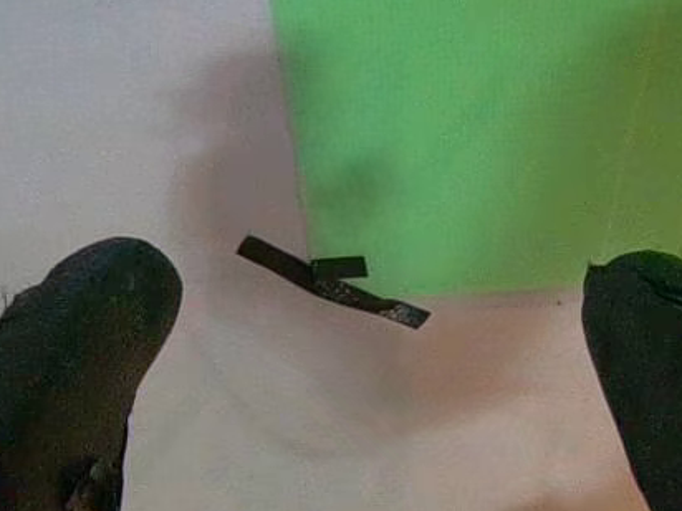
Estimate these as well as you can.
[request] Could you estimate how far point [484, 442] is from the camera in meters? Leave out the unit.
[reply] 0.49
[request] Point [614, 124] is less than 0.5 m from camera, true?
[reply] Yes
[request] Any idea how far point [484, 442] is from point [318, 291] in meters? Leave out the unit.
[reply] 0.19
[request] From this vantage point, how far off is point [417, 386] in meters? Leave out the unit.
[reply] 0.45
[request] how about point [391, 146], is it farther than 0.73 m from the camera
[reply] No
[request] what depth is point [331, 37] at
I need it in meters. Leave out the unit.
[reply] 0.29
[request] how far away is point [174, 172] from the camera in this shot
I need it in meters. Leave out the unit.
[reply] 0.33
